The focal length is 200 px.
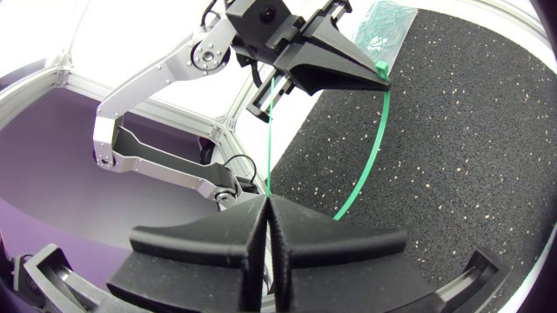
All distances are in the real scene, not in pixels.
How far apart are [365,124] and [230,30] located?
28.7 centimetres

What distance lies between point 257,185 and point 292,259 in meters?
0.47

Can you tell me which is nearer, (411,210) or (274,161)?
(411,210)

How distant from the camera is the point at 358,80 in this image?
0.15 m

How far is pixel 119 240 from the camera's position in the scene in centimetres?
88.2

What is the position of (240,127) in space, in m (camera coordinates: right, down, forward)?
(-0.112, -0.074, 0.746)

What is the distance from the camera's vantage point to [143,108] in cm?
60.1

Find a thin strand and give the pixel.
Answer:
(271, 130)

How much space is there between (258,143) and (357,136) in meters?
0.34

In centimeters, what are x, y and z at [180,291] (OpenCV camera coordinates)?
(-1.8, 2.9, 2.9)

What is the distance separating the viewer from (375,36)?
34.4 centimetres

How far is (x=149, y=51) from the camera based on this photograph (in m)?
0.54

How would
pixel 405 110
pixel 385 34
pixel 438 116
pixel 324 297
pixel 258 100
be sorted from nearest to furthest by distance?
pixel 324 297
pixel 258 100
pixel 438 116
pixel 405 110
pixel 385 34

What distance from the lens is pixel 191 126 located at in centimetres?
71.9

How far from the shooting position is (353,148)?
1.158 ft

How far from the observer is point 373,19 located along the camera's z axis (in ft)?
1.12

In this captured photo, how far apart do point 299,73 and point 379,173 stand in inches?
9.41

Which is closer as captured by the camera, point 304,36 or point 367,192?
point 304,36
